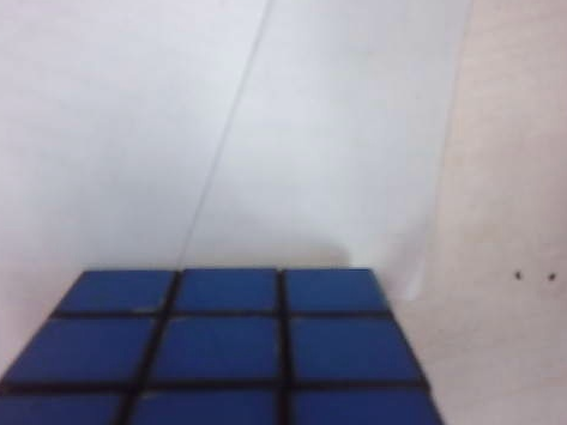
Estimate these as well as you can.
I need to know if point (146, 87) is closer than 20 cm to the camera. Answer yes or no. yes
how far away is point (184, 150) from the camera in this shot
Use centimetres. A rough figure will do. It's about 10 cm away.
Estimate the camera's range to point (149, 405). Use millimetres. 70 mm from the camera.
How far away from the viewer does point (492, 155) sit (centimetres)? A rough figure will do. It's about 11 cm away.
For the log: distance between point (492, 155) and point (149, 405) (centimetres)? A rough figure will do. Looks like 8 cm.
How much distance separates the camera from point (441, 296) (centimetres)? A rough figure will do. 12 cm or so.
